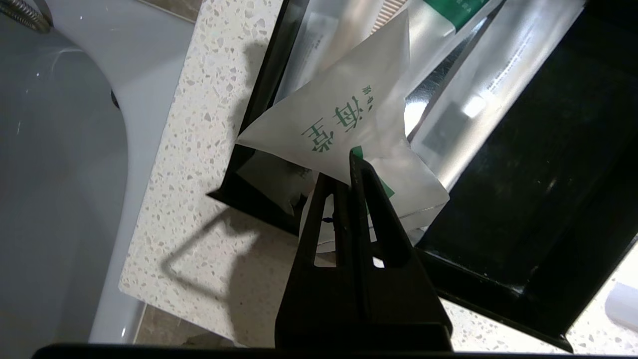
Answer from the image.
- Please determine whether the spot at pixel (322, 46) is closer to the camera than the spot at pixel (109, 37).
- Yes.
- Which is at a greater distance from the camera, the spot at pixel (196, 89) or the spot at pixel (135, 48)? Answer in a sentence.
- Of the spot at pixel (196, 89) and the spot at pixel (135, 48), the one with the larger depth is the spot at pixel (135, 48).
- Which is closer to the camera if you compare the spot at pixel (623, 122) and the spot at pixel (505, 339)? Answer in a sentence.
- Out of the spot at pixel (623, 122) and the spot at pixel (505, 339), closest to the camera is the spot at pixel (623, 122).
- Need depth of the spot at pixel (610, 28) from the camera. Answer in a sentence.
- As far as I can tell, the spot at pixel (610, 28) is 17.0 cm from the camera.
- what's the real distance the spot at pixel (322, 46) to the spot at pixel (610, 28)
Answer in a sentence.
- The spot at pixel (322, 46) and the spot at pixel (610, 28) sit about 15.4 cm from each other.
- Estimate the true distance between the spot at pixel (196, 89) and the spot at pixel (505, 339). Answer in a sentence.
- A string stretched from the spot at pixel (196, 89) to the spot at pixel (505, 339) would measure 27.0 cm.
